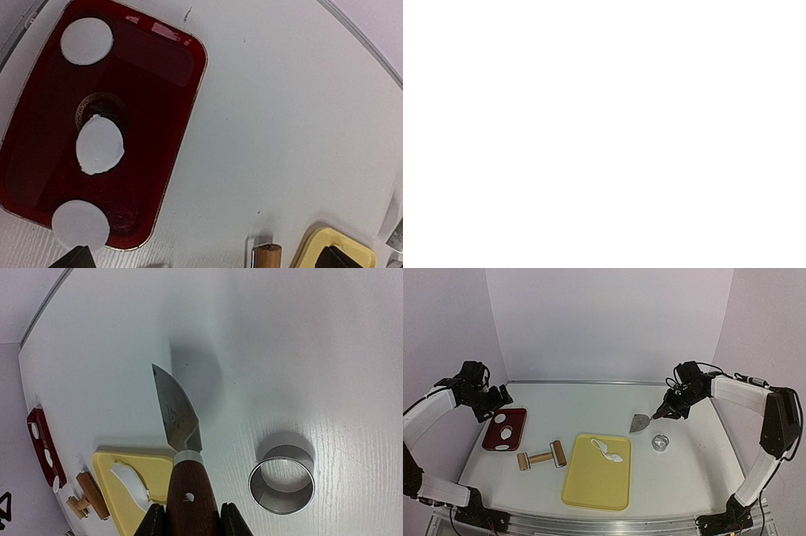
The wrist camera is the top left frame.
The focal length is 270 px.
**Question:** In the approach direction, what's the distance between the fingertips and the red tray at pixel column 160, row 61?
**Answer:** 22.9cm

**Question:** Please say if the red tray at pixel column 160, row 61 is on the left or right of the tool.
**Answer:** Left

